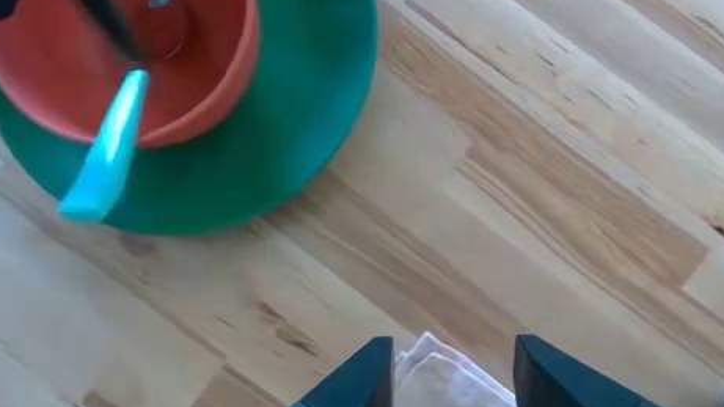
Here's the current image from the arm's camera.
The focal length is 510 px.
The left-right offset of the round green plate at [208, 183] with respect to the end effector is 149 mm left.
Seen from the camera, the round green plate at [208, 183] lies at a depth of 346 mm.
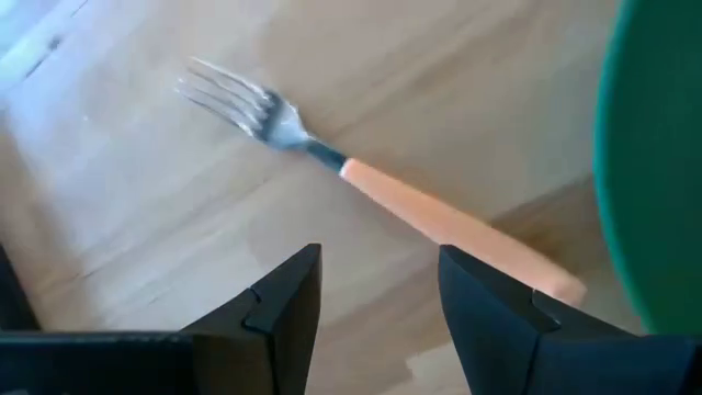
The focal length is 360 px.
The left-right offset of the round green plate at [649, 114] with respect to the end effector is 99 mm right.
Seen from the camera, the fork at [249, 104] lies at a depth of 182 mm.
